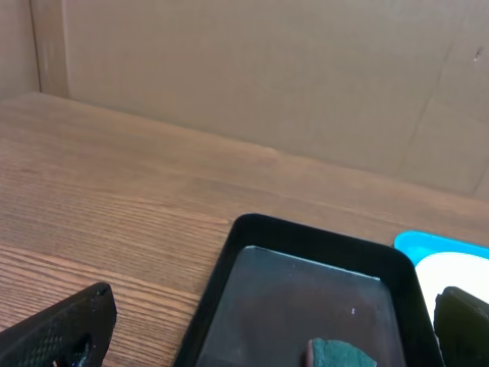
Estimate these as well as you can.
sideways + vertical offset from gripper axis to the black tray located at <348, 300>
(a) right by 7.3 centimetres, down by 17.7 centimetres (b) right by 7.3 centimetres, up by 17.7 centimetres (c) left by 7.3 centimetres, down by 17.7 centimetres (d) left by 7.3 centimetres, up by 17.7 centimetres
a
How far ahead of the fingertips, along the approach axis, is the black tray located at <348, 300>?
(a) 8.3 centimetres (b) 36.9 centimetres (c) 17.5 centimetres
c
